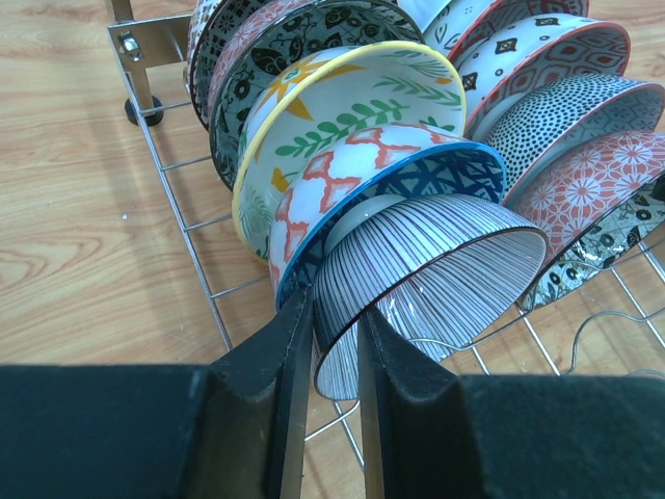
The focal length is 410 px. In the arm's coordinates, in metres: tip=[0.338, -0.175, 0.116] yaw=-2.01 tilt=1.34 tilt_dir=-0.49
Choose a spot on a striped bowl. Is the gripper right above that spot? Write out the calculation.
Striped bowl: pixel (428, 259)
Spot straight below the gripper: (336, 303)
Gap right in the image: about 0.021 m
Gap up in the image: about 0.004 m
Image right, in the arm's axes = (cos(yaw), sin(yaw)) = (cos(-2.01), sin(-2.01)) = (-0.425, -0.905)
Image up, in the arm's axes = (-sin(yaw), cos(yaw)) = (0.905, -0.425)
Move = gap right * image right + gap up * image up = 0.021 * (-0.425, -0.905) + 0.004 * (0.905, -0.425) = (-0.005, -0.021) m
Goal = tip + move = (0.338, -0.175) + (-0.005, -0.021) = (0.333, -0.196) m
Length of the move = sqrt((-0.005)^2 + (-0.021)^2) = 0.022 m
Lined up (within 0.02 m)? 0.022 >= 0.02, so no
